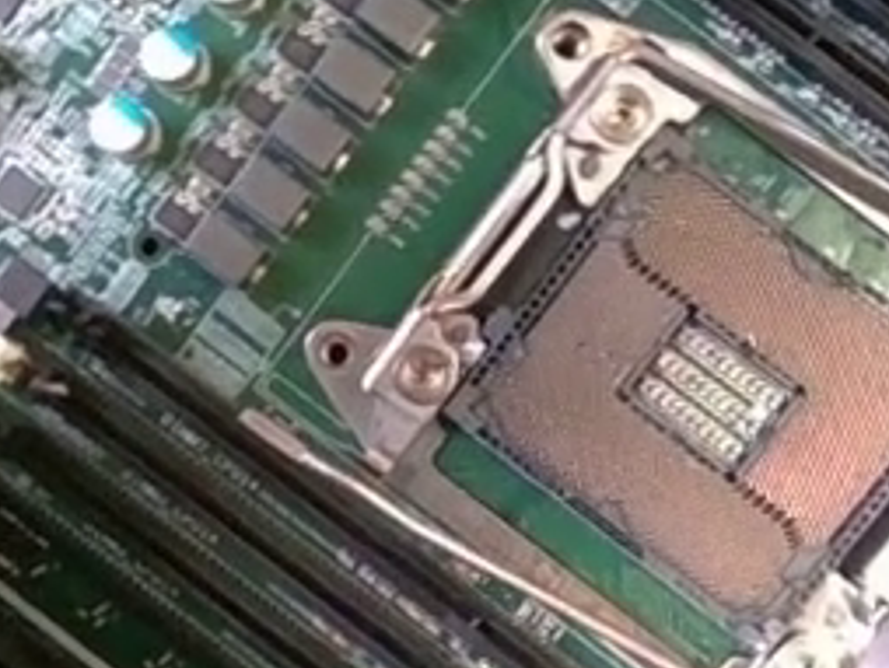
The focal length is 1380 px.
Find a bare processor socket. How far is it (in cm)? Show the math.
Pixel: (701, 368)
Endpoints: (554, 596), (874, 171)
Span in the image = √((874 − 554)² + (596 − 171)²) = 532 px
True span ≈ 7.5 cm
Distance = focal length × true span / span in the image = 1380 × 7.5 / 532 = 19.5 cm
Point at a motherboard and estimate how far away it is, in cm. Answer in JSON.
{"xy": [57, 243], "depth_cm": 21.0}
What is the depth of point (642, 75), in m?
0.196
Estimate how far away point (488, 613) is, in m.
0.202
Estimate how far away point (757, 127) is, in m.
0.196
